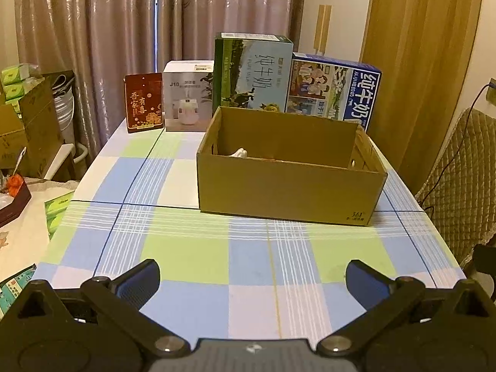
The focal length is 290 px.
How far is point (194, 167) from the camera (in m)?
0.663
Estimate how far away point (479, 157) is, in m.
0.776
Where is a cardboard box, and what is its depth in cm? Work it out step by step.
Location: (319, 170)
Endpoints: (196, 157), (387, 176)
Apparent size = √((387 - 196)² + (176 - 157)²) = 192 px
Real size ≈ 33.2 cm
Depth = focal length · real size / apparent size = 290 · 33.2 / 192 = 50.1 cm
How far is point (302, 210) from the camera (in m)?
0.527
